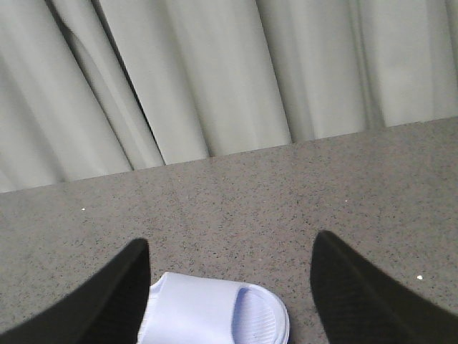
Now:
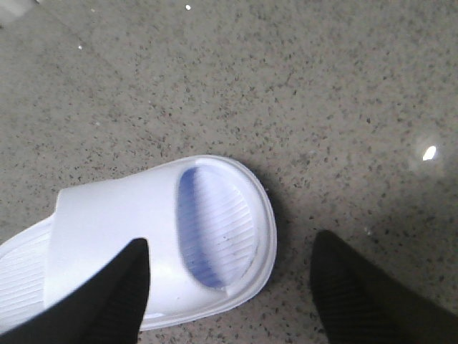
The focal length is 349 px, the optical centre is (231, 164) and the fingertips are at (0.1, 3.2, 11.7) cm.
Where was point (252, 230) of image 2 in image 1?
[273, 333]
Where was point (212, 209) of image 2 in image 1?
[250, 318]
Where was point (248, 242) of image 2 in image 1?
[269, 339]
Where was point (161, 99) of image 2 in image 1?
[232, 247]
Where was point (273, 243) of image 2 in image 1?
[284, 343]
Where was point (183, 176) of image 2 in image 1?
[240, 290]
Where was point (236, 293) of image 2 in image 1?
out of view
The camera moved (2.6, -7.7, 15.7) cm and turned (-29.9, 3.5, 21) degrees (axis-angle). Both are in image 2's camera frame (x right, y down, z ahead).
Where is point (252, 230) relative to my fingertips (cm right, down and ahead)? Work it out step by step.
Match in image 1: (273, 333)
Lens distortion: small
Without the rotation = (273, 333) rotated by (29.9, -3.5, -21) degrees = (269, 123)
Shift in y = 123 − 230 = -107 px
Pixels from centre = 123 − 164 = -41 px
Depth = (focal length × move down − pixels from centre × move ahead) ÷ shift = (349 × (-7.7) − (-41) × 15.7) ÷ (-107) = (-2687.3 − (-643.7)) ÷ (-107) = -2043.6 ÷ (-107) = 19.1 cm
Right of the camera = (x − centre x) × depth ÷ focal length = (252 − 231) × 19.1 ÷ 349 = 1.1 cm
Down from the camera = (y − centre y) × depth ÷ focal length = (230 − 164) × 19.1 ÷ 349 = 3.6 cm
Offset = (right, down, depth) − fingertips = (1.1, 3.6, 19.1) − (0.1, 3.2, 11.7) = (1.0, 0.4, 7.4) cm
Is that point where the fingertips would close? no
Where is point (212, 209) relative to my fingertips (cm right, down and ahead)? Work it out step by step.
Match in image 1: (250, 318)
Lens distortion: small
Without the rotation = (250, 318) rotated by (29.9, -3.5, -21) degrees = (246, 119)
Shift in y = 119 − 209 = -90 px
Pixels from centre = 119 − 164 = -45 px
Depth = (focal length × move down − pixels from centre × move ahead) ÷ shift = (349 × (-7.7) − (-45) × 15.7) ÷ (-90) = (-2687.3 − (-706.5)) ÷ (-90) = -1980.8 ÷ (-90) = 22.0 cm
Right of the camera = (x − centre x) × depth ÷ focal length = (212 − 231) × 22.0 ÷ 349 = -1.2 cm
Down from the camera = (y − centre y) × depth ÷ focal length = (209 − 164) × 22.0 ÷ 349 = 2.8 cm
Offset = (right, down, depth) − fingertips = (-1.2, 2.8, 22.0) − (0.1, 3.2, 11.7) = (-1.3, -0.4, 10.3) cm
Is that point where the fingertips would close? no
